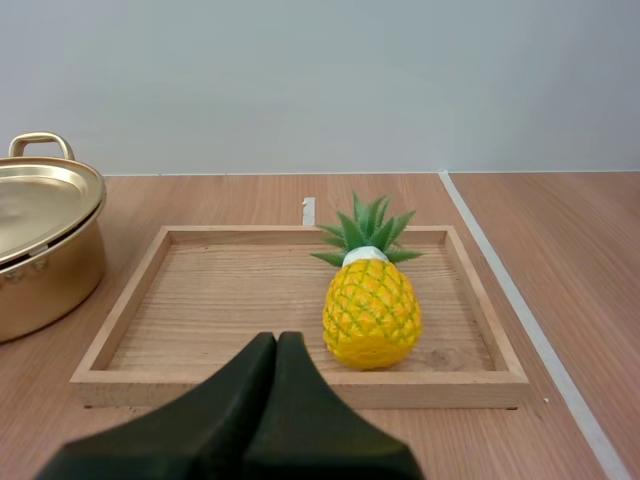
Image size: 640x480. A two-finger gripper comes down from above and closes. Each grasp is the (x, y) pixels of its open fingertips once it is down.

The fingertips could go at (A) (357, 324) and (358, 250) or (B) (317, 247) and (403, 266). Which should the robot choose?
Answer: B

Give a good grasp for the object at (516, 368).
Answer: [[305, 295], [406, 272]]

